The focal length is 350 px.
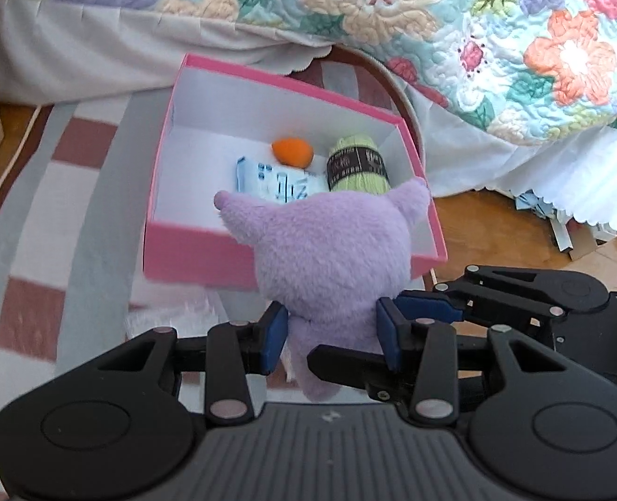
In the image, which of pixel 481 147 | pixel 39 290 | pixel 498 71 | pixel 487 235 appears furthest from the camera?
pixel 487 235

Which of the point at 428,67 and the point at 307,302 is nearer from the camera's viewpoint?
the point at 307,302

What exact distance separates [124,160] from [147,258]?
5.79 inches

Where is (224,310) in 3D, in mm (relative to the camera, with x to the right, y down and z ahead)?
(-81, 59, 329)

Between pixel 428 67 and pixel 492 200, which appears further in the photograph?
pixel 492 200

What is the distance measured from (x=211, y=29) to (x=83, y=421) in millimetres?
433

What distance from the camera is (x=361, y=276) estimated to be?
14.0cm

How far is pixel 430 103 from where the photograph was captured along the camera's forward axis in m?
0.428

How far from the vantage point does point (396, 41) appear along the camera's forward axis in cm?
35.1

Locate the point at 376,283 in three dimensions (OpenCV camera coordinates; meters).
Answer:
(0.028, 0.014, 0.143)

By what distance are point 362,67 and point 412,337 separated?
0.427 meters

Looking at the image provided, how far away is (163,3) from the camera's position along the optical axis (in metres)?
0.298

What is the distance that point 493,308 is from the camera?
6.07 inches

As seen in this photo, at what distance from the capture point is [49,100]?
0.306 meters

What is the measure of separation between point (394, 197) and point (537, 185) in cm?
64.4

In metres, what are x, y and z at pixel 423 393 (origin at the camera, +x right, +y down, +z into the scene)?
(0.022, 0.029, 0.063)

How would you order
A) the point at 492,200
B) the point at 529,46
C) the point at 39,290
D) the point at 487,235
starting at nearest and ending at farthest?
the point at 39,290
the point at 529,46
the point at 487,235
the point at 492,200

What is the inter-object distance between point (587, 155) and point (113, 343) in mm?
803

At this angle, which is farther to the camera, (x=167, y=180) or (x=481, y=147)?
(x=481, y=147)

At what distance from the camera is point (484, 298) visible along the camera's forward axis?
0.157 metres

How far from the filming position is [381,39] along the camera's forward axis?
1.176 ft

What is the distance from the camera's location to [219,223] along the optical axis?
0.363m

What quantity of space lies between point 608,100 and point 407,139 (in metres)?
0.329
